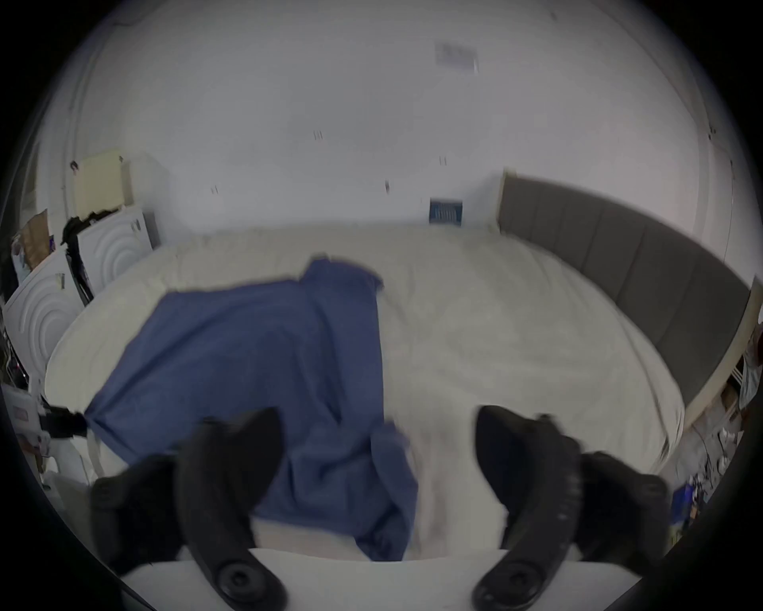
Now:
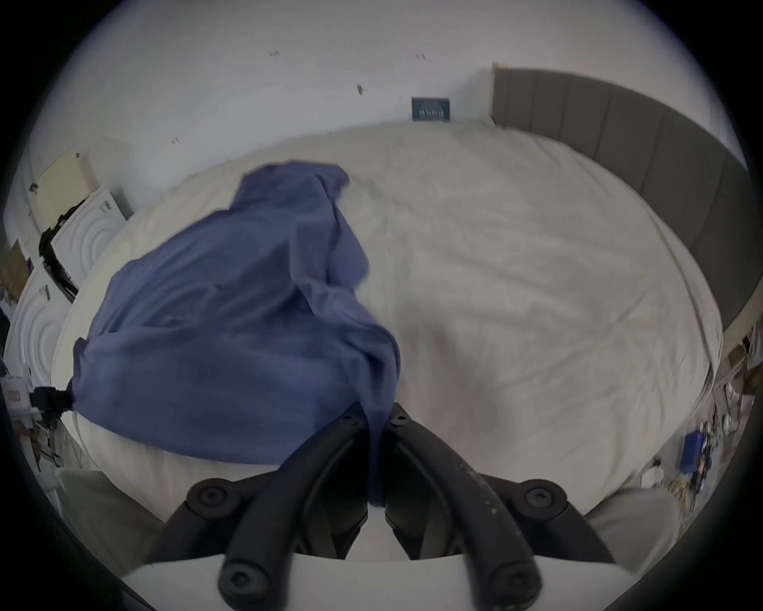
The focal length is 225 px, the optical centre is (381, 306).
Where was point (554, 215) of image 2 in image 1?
[536, 340]
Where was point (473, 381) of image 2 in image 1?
[461, 468]
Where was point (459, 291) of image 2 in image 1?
[456, 409]
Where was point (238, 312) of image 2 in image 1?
[296, 405]
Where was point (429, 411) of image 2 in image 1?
[432, 485]
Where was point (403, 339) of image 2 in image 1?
[418, 440]
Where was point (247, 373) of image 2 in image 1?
[307, 453]
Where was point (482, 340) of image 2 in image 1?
[468, 443]
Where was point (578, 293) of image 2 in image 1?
[543, 407]
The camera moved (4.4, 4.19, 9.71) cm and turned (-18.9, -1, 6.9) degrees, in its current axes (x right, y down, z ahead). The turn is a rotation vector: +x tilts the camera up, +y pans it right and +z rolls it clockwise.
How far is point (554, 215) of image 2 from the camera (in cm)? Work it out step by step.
In image 1: (536, 340)
Lens distortion: too large to triangulate
Depth: about 24.2 cm
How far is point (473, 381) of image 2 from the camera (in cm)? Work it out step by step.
In image 1: (461, 468)
Lens distortion: too large to triangulate
Depth: about 14.4 cm
